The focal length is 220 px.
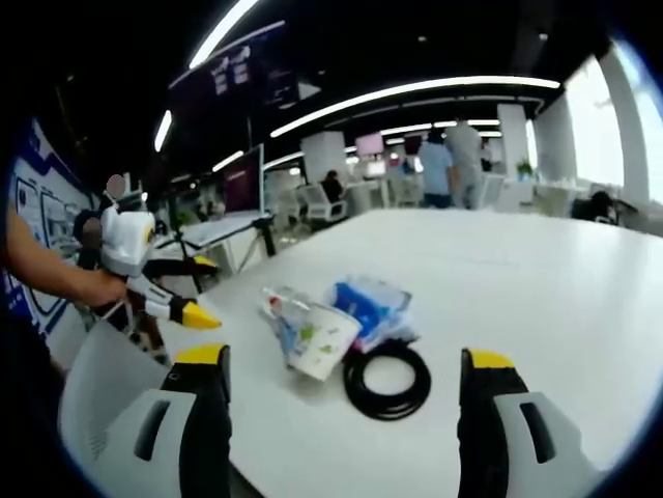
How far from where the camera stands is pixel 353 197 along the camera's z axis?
359.2 cm

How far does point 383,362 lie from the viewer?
0.256 metres

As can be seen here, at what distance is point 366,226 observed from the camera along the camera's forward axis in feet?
3.044

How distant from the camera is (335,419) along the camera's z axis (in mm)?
187

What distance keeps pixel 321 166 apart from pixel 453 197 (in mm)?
4074

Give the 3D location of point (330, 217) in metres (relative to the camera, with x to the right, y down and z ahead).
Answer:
(-0.145, -0.521, 3.202)

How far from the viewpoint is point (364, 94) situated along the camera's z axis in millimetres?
3564

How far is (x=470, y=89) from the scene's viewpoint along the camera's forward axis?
315.2 centimetres

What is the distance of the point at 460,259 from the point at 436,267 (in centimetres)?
7.4

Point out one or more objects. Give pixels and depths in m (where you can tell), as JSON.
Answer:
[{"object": "cable", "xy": [386, 380]}, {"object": "cup", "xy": [317, 346], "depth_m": 0.229}, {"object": "packet", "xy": [372, 303], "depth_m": 0.304}]

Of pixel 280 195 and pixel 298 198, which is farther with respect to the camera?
pixel 280 195

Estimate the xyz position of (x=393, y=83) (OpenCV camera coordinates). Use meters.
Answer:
(1.001, -3.242, 3.202)

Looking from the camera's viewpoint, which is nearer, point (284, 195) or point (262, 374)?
point (262, 374)

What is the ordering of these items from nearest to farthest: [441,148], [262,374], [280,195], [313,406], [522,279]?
1. [313,406]
2. [262,374]
3. [522,279]
4. [441,148]
5. [280,195]

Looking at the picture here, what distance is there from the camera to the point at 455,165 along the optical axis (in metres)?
2.194

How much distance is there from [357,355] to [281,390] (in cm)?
11.1

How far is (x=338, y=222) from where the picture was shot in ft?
10.942

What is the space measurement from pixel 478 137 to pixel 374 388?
2.688m
